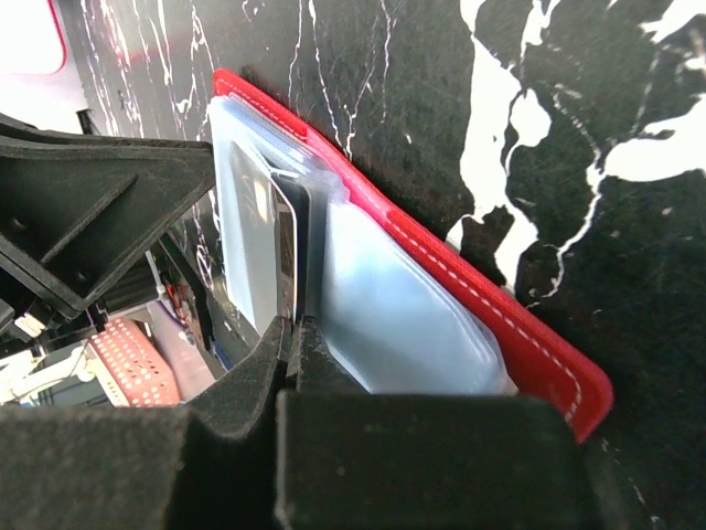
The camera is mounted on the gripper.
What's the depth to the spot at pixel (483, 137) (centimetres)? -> 9 centimetres
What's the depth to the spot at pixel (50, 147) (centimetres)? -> 17 centimetres
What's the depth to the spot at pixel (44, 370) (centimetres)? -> 123 centimetres
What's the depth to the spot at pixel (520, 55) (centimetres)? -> 8 centimetres
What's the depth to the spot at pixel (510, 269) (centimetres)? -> 10 centimetres
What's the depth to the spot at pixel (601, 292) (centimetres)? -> 8 centimetres
